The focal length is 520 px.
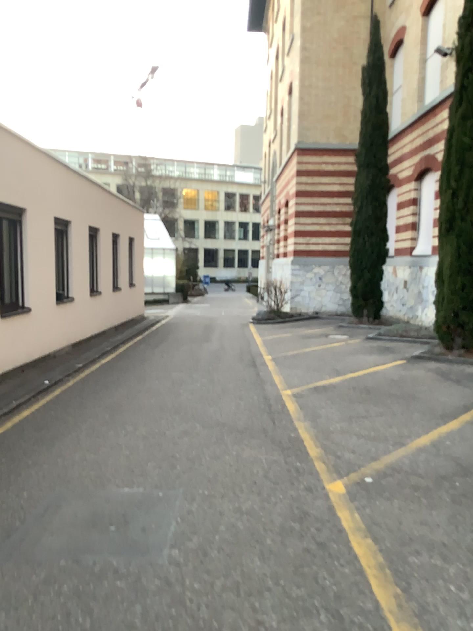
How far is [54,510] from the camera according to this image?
11.8 feet

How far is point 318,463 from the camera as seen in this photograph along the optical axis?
14.3 feet

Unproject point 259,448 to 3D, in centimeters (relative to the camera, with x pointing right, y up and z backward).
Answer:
(21, -129, -476)

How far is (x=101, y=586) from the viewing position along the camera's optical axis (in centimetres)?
271

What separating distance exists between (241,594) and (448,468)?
2338 mm

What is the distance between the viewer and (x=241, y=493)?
12.7 ft

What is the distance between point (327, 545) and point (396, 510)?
0.71 m

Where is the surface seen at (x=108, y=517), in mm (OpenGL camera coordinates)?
(-859, -1412, -3488)

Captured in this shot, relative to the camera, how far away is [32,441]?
15.9 ft

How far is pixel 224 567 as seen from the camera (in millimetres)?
2912

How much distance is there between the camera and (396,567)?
2.88 m

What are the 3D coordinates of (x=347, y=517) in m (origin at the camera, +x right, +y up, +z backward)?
(0.75, -1.40, -3.45)

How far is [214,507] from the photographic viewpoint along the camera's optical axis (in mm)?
3645

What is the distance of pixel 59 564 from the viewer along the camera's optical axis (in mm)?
2916
